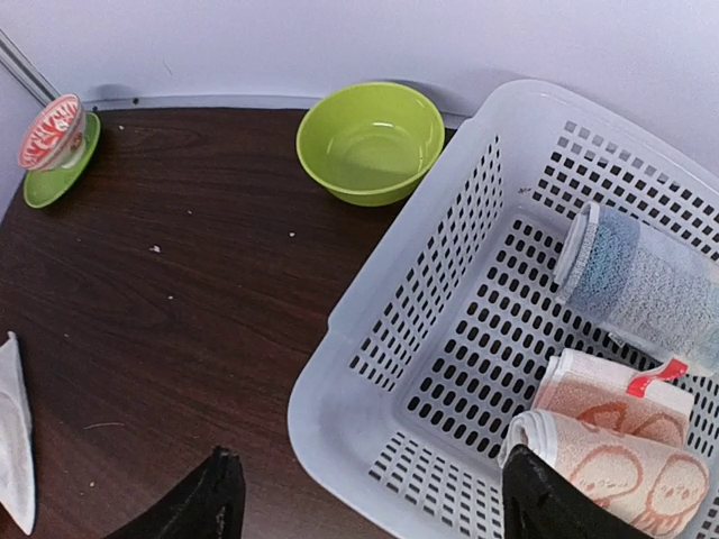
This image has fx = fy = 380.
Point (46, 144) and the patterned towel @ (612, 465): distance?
671 millimeters.
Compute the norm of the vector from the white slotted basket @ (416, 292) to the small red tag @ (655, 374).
158 millimeters.
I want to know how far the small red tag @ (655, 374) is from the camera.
176 millimeters.
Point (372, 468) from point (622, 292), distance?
182 millimeters.
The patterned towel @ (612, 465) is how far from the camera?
159 millimeters.
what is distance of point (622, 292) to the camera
202 millimeters.
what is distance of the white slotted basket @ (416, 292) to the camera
208 millimeters.
